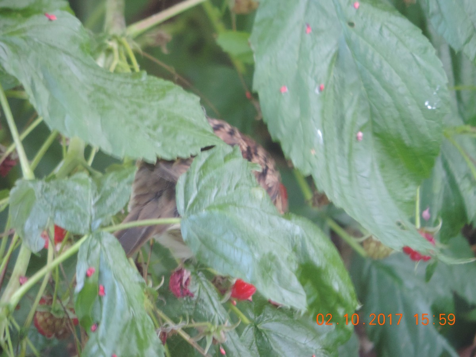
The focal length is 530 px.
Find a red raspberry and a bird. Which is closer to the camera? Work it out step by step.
Red raspberry: pixel (416, 254), depth ≈ 35.2 cm
Bird: pixel (164, 185), depth ≈ 32.0 cm
Compare the depths: 32.0 < 35.2
Answer: bird
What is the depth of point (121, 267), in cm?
22.4
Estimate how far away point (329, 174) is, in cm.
30.2
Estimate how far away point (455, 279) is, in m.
0.480
